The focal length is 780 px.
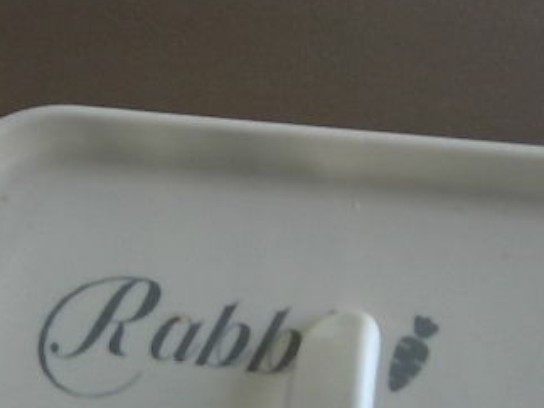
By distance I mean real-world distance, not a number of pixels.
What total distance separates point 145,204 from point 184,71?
0.108ft

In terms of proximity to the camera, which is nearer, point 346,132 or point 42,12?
point 346,132

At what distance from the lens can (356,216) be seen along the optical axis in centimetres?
17.4

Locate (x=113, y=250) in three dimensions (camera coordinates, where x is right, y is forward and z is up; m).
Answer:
(-0.036, 0.177, -0.011)

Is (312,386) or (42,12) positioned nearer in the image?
(312,386)

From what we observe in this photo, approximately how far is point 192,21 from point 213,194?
0.042m

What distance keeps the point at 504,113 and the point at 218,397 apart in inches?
3.53

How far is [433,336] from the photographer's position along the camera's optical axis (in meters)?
0.169

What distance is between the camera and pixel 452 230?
172 mm

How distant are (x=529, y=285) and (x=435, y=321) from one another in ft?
0.071

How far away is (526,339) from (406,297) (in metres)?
0.027

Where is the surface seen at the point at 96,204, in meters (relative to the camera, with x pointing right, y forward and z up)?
(-0.040, 0.178, 0.000)

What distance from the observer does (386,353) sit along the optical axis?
170mm

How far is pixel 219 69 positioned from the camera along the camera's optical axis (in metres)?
0.182

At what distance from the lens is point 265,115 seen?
0.180 m

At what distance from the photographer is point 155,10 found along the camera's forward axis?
0.185m

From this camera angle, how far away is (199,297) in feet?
0.571

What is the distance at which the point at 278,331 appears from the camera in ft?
0.564

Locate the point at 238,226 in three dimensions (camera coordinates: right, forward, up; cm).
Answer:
(-0.8, 17.5, -0.5)
